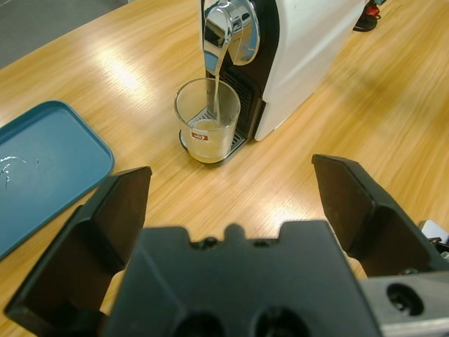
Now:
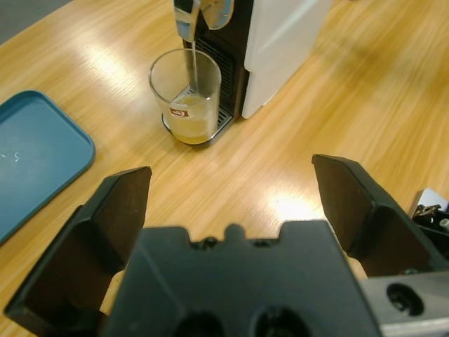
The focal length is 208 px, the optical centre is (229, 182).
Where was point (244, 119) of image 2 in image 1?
[256, 141]
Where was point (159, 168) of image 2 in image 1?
[173, 183]
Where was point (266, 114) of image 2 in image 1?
[277, 138]
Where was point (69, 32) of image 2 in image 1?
[95, 47]
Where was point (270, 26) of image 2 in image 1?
[290, 64]
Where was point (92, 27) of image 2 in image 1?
[117, 44]
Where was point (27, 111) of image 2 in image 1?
[50, 120]
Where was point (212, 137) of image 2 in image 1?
[225, 157]
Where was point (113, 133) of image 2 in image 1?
[131, 147]
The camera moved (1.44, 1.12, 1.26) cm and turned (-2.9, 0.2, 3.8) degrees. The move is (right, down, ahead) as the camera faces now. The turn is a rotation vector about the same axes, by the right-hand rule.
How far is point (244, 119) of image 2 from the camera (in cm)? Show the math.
In image 1: (256, 141)
Lens distortion: small
Corrected for the turn = (256, 141) rotated by (2.9, -0.2, -3.8) degrees = (252, 128)
Parallax in y = 128 - 119 = 9 px, too small to triangulate
Depth ≈ 32.7 cm
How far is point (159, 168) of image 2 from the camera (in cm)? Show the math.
In image 1: (173, 183)
Lens distortion: small
Corrected for the turn = (173, 183) rotated by (2.9, -0.2, -3.8) degrees = (172, 176)
Parallax in x = 172 - 159 = 13 px
Pixels from centre = 172 - 229 = -57 px
Depth = (focal length × move right - pixels from centre × move ahead) / parallax = (208 × 1.44 - (-57) × 1.26) / 13 = (299.52 - (-71.82)) / 13 = 371.34 / 13 = 28.6 cm
